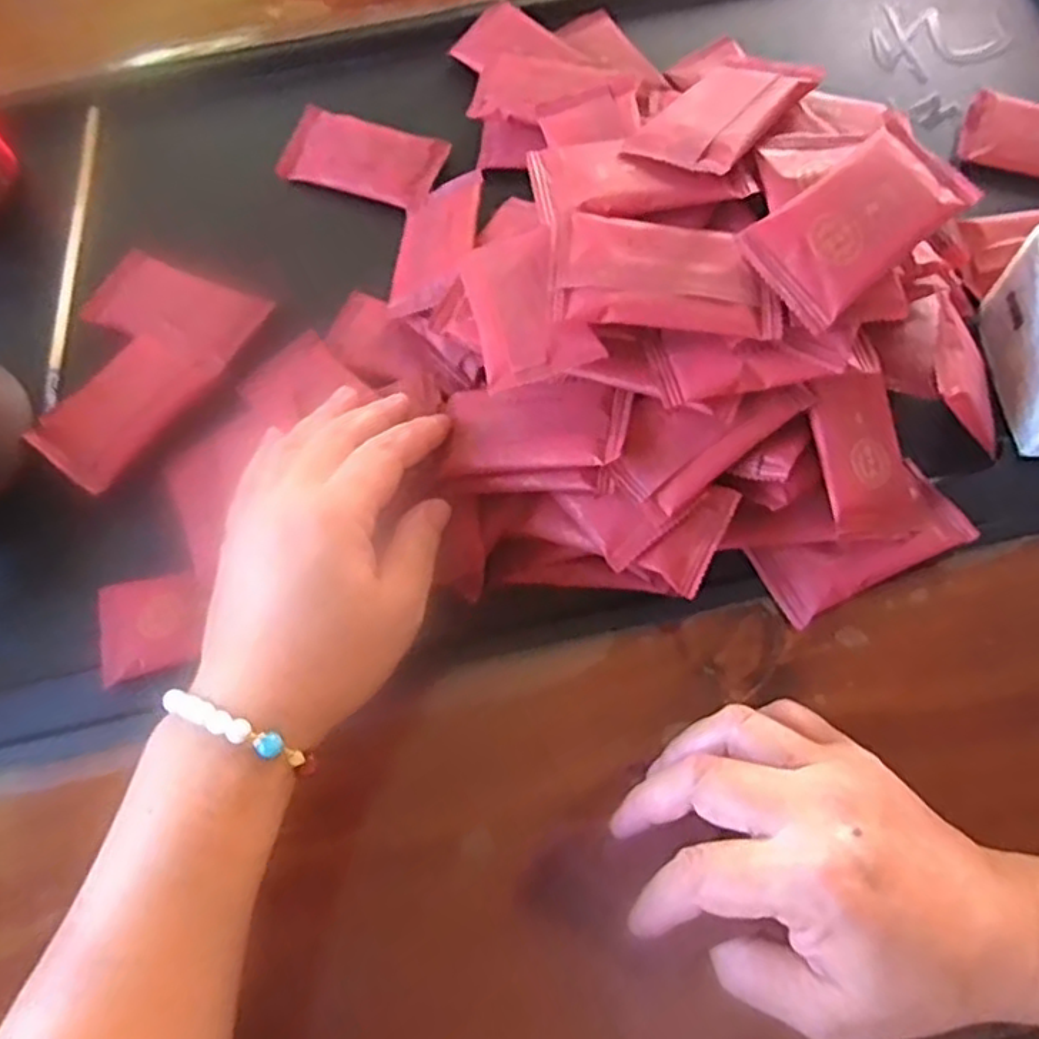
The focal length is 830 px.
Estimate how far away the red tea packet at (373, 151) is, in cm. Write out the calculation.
Edge pixels: (289, 140), (436, 178)
True span ≈ 8.7 cm
Span in the image = √((436 - 289)² + (178 - 140)²) = 152 px
Distance = focal length · true span / span in the image = 830 · 8.7 / 152 = 47.5 cm
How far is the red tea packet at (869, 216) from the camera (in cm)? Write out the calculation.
Edge pixels: (773, 290), (922, 158)
True span ≈ 8.0 cm
Span in the image = √((922 - 773)² + (290 - 158)²) = 199 px
Distance = focal length · true span / span in the image = 830 · 8.0 / 199 = 33.4 cm
